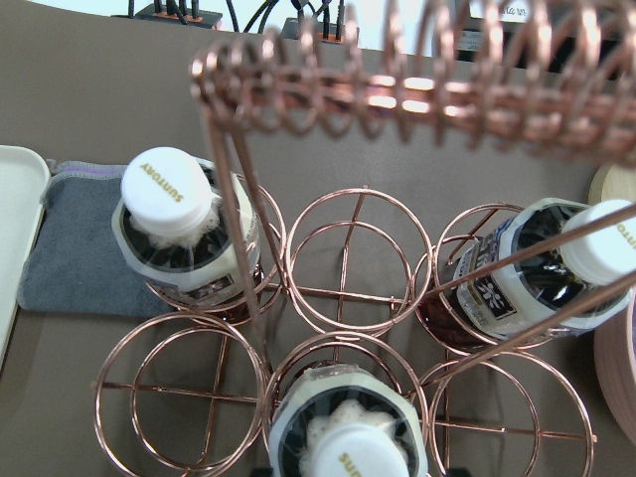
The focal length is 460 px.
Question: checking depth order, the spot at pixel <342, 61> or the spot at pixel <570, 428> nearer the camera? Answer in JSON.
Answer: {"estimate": "spot at pixel <570, 428>"}

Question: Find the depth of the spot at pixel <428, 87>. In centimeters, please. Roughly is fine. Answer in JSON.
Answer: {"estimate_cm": 7}

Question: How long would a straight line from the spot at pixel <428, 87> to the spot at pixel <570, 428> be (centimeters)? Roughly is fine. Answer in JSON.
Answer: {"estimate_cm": 37}

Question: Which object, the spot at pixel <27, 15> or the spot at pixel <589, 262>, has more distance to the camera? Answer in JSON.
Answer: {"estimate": "spot at pixel <27, 15>"}

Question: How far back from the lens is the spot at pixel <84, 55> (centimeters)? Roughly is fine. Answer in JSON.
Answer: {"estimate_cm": 44}

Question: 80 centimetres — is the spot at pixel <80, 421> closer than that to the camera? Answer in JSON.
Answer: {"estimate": true}

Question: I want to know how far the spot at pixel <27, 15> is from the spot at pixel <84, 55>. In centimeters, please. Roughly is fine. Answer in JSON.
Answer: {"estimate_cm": 8}

